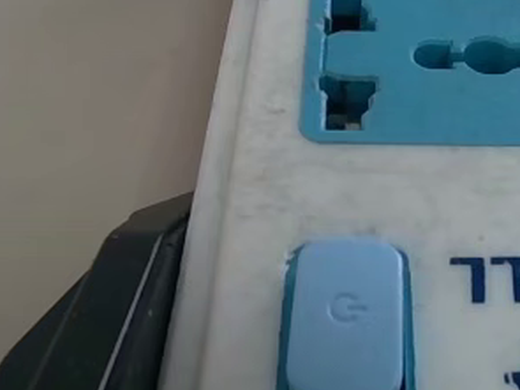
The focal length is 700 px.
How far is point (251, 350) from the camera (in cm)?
6.9
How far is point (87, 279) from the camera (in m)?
0.074
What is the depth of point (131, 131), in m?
0.125
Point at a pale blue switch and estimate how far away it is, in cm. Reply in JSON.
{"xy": [344, 360], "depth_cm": 6.5}
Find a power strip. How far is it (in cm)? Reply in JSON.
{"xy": [446, 357], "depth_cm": 6.9}
